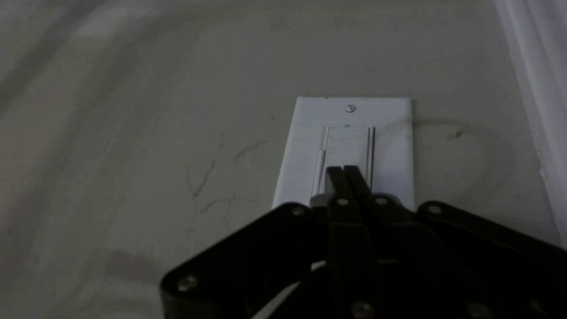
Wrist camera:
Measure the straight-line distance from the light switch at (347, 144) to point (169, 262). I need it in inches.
Just about 5.0 in.
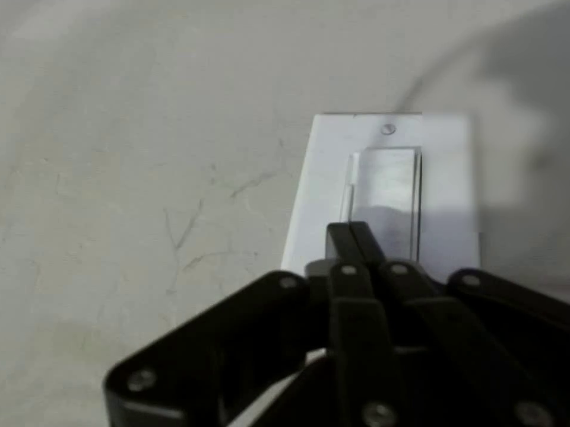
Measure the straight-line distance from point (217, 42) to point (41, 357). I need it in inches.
Just about 8.5 in.
